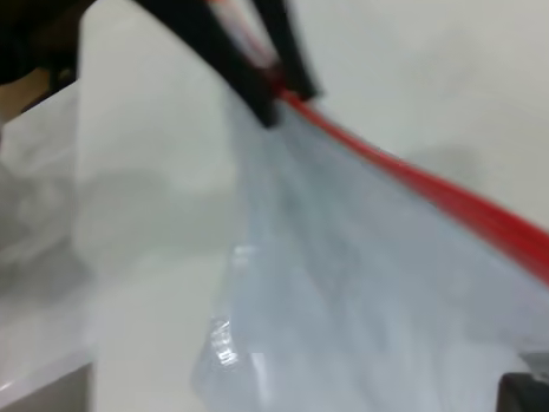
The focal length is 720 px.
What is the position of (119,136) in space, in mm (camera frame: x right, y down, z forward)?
(-133, -60, 622)

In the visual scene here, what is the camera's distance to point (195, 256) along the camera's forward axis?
18.90 inches

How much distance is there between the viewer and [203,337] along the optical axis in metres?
0.434

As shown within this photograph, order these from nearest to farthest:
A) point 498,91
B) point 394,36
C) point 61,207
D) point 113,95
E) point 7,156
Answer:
point 498,91 < point 394,36 < point 113,95 < point 61,207 < point 7,156

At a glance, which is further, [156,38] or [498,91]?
[156,38]

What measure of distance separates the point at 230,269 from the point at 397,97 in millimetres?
158

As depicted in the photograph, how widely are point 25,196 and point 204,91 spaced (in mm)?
960

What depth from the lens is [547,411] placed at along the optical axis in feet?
0.351

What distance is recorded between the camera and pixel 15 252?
4.363 ft

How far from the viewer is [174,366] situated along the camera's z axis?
0.432m

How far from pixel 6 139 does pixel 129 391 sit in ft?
4.561

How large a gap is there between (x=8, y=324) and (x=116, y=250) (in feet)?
2.489

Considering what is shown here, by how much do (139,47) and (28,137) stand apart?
1.040 meters

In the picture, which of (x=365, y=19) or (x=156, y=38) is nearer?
(x=365, y=19)

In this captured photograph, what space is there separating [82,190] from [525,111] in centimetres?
36.1

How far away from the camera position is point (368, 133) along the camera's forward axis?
0.465m

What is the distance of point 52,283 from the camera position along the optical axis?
1205mm

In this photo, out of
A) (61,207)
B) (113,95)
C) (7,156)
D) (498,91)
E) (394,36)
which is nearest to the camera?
(498,91)

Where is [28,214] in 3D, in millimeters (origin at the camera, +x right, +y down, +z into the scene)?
(-471, 16, 1390)

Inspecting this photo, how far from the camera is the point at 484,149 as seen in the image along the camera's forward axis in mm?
409

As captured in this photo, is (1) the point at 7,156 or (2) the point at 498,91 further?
(1) the point at 7,156

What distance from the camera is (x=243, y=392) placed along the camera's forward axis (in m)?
0.369

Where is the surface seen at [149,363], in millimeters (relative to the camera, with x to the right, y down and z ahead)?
(-78, 98, 445)
